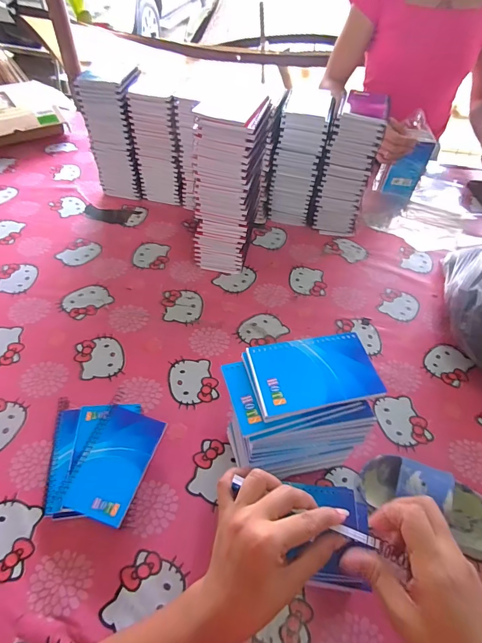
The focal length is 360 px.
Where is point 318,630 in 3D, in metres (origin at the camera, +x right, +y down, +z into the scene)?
(0.082, 0.325, 0.381)

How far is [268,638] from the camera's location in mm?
376

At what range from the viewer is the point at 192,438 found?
506 mm

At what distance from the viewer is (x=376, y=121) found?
67.0cm

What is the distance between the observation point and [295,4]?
1.31 meters

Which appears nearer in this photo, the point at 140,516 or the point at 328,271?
the point at 140,516

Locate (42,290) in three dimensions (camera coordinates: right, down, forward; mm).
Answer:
(-366, -57, 667)

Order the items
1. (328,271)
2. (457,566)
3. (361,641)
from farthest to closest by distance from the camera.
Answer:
(328,271), (361,641), (457,566)

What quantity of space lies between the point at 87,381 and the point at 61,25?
131.6 cm

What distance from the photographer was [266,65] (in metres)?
1.47

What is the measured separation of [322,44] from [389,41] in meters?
0.53

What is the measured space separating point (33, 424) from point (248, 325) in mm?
359

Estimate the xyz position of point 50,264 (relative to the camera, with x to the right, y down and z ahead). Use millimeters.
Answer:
(-371, -111, 706)

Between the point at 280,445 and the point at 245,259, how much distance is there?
0.44m

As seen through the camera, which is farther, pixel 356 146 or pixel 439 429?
pixel 356 146

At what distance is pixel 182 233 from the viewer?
0.79 meters

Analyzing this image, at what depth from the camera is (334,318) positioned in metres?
0.66

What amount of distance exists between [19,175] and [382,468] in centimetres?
102.3

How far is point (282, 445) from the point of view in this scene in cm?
38.4

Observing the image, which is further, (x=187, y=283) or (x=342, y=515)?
(x=187, y=283)

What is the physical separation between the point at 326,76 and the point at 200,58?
0.72 m

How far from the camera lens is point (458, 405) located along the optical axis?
565 mm

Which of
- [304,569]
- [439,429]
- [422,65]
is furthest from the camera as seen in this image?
[422,65]
